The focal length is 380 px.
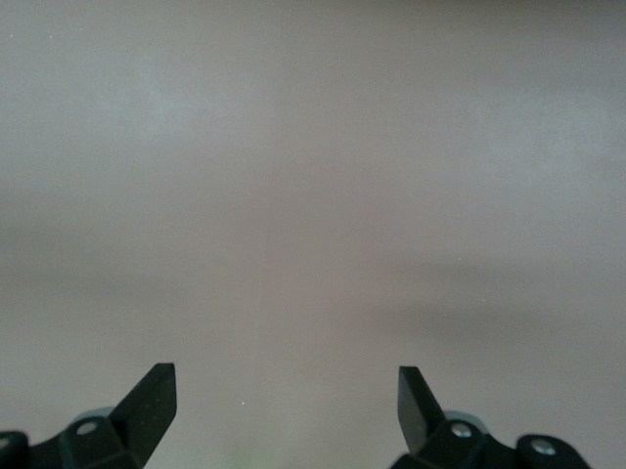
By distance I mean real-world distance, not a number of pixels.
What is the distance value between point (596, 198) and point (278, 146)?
1.588ft

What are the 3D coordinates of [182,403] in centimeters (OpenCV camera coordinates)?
(-22.3, 28.1, 63.1)

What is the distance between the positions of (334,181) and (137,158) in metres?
0.294

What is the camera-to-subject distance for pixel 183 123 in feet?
1.806

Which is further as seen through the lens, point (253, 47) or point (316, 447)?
point (316, 447)

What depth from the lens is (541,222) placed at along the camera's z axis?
57.2cm

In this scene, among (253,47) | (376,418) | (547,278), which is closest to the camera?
(253,47)

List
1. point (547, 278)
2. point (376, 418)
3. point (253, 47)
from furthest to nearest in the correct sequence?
point (376, 418) → point (547, 278) → point (253, 47)

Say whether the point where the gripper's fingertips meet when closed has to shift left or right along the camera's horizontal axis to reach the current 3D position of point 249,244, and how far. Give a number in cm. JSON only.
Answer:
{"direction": "left", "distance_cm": 9.0}

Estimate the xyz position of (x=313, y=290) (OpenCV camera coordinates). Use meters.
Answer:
(-0.003, 0.086, 0.595)

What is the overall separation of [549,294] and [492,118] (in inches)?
11.42

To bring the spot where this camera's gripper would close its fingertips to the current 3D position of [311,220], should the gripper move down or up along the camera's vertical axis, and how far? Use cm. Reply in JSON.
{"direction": "up", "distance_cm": 8.3}

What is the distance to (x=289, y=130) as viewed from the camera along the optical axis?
551 mm

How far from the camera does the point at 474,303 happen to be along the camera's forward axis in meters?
0.596

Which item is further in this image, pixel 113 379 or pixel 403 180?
pixel 113 379

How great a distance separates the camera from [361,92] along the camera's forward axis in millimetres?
541

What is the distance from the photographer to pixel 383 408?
24.83 inches

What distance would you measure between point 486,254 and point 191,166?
1.536 feet

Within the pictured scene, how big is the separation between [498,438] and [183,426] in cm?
53.6

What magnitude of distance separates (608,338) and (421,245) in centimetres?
34.7

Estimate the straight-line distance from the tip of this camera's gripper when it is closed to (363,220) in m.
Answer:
0.427

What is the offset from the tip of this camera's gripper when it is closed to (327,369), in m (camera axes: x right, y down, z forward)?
(0.030, 0.160, 0.455)

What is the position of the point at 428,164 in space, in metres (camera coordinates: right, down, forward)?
(0.168, -0.106, 0.559)

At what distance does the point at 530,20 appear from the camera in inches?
20.52

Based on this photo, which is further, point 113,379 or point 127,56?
point 113,379

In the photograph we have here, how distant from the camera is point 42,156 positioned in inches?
22.06

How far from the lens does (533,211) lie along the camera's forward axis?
570mm
